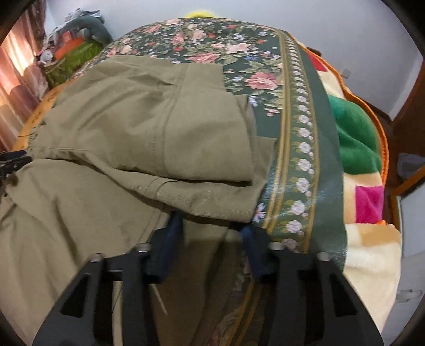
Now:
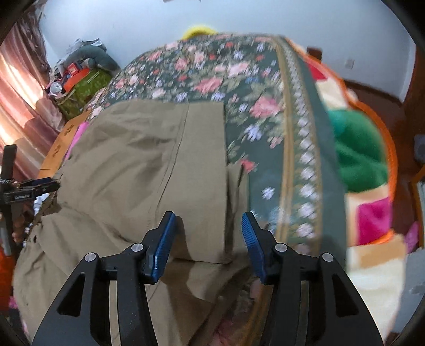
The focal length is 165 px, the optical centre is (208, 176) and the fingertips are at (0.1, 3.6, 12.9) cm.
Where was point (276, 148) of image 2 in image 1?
[274, 117]
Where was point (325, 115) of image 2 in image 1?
[324, 98]
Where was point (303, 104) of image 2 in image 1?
[302, 84]
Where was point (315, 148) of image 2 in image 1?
[313, 125]
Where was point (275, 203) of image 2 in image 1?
[270, 175]
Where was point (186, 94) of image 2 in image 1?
[180, 62]
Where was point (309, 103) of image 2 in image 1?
[308, 84]
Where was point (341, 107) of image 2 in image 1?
[339, 96]
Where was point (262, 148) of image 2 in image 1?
[259, 114]
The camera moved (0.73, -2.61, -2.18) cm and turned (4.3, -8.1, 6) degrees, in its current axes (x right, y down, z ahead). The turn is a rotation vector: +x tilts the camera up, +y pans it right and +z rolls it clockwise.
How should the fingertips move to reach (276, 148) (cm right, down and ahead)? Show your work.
Same point in image 1: (274, 117)
Lens distortion: too large to triangulate
Depth by eye ≈ 16.5 cm
Right of the camera ≈ 7.4 cm
Down from the camera ≈ -3.1 cm
From the fingertips = (right, down, depth) - fingertips = (7.4, -3.1, 16.5) - (0.1, 3.6, 12.9) = (7.3, -6.7, 3.6) cm
Between the fingers? no
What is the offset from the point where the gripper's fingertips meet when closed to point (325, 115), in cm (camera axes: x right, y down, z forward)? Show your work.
Same point in image 1: (324, 98)
Lens distortion: too large to triangulate
Depth by eye ≈ 16.1 cm
Right of the camera ≈ 15.1 cm
Down from the camera ≈ -7.8 cm
From the fingertips = (right, down, depth) - fingertips = (15.1, -7.8, 16.1) - (0.1, 3.6, 12.9) = (15.0, -11.4, 3.2) cm
Between the fingers? no
